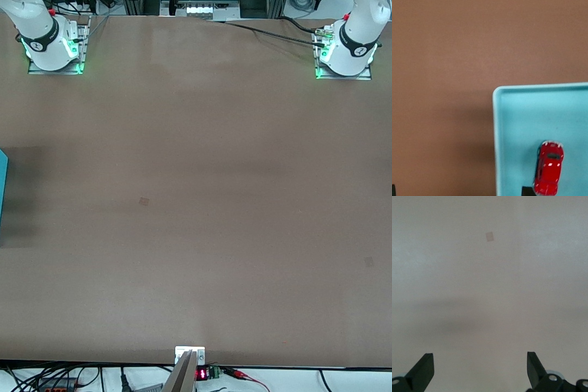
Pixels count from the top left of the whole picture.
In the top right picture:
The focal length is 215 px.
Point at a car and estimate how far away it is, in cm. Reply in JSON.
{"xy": [550, 169], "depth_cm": 39.7}
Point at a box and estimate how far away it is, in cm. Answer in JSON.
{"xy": [496, 147], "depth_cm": 34.3}
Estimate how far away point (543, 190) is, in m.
0.409
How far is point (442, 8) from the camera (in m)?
0.424
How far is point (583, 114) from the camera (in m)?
0.412
